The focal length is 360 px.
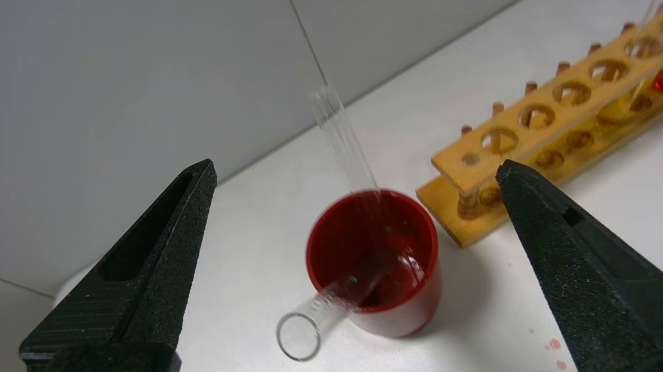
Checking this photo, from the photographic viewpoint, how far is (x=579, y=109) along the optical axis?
0.231 metres

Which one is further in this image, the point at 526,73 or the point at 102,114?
the point at 526,73

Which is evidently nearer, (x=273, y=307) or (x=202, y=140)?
(x=273, y=307)

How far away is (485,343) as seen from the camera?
0.828 feet

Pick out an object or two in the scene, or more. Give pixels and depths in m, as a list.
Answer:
- red cup (372, 263): 0.284 m

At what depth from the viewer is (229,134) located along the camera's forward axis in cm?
38.2

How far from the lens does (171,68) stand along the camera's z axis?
311mm

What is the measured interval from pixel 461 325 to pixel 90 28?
35.1 cm

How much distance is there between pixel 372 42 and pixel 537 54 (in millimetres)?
173

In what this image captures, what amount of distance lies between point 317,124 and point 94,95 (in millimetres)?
221

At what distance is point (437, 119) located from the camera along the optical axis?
1.228 ft

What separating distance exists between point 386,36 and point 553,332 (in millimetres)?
309

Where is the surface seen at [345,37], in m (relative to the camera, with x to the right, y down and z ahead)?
(0.014, -0.151, 0.365)

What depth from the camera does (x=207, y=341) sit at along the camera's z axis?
1.046 feet

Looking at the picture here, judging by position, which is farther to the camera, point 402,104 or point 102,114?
point 402,104

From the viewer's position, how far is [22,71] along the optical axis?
26.6 centimetres

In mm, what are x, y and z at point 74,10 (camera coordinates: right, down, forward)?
(-186, -127, 255)

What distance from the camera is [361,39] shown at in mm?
375
